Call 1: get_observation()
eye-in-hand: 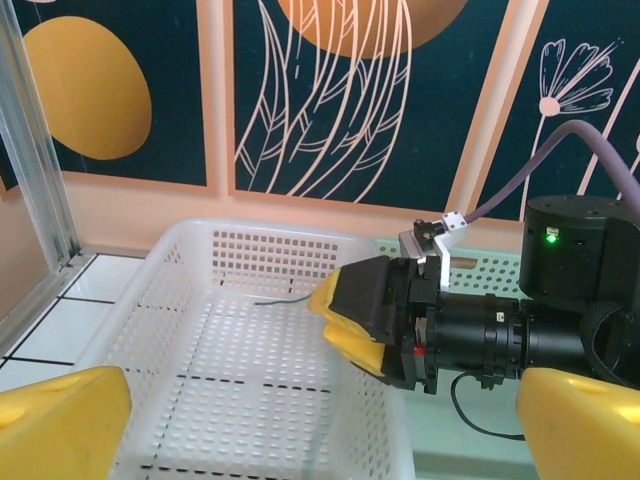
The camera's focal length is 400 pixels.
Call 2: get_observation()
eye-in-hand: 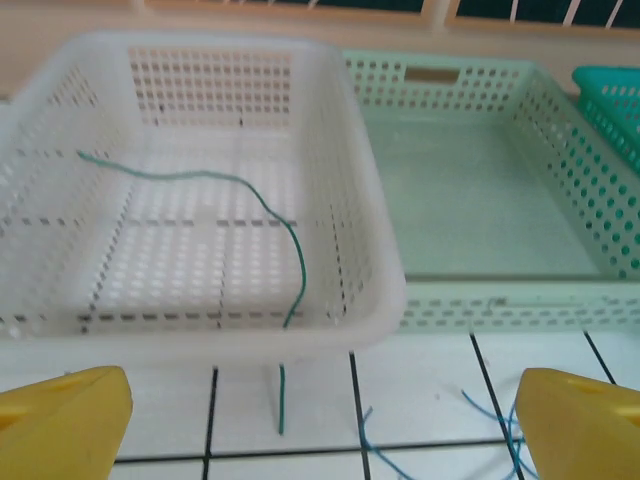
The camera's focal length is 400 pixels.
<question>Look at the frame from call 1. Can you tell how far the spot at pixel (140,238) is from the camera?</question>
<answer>~62.8 centimeters</answer>
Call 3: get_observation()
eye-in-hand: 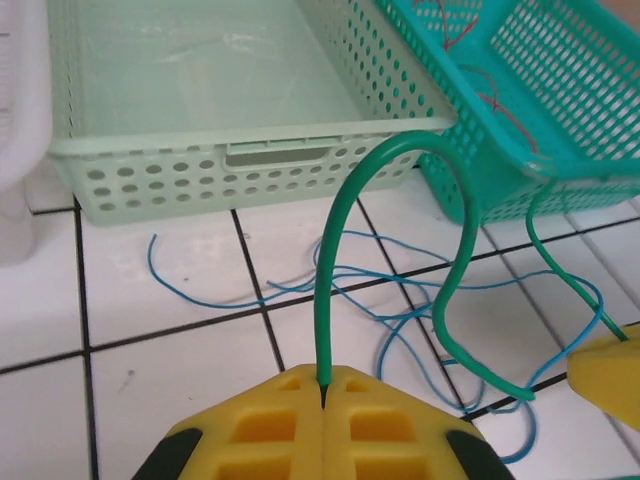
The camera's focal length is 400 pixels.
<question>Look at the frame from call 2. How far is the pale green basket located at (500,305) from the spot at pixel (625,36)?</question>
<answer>~46.7 centimeters</answer>
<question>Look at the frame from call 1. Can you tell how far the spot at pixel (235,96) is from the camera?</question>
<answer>~50.3 centimeters</answer>
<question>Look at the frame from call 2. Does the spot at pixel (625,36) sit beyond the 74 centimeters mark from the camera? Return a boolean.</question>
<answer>false</answer>
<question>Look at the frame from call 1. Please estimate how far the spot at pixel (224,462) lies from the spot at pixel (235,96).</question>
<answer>~41.4 centimeters</answer>
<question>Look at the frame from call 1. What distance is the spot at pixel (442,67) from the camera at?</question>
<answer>~47.2 centimeters</answer>
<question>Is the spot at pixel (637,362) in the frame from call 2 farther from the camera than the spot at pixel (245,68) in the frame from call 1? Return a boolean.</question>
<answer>false</answer>
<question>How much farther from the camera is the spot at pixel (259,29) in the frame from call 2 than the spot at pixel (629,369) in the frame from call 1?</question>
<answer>25.2 centimeters</answer>
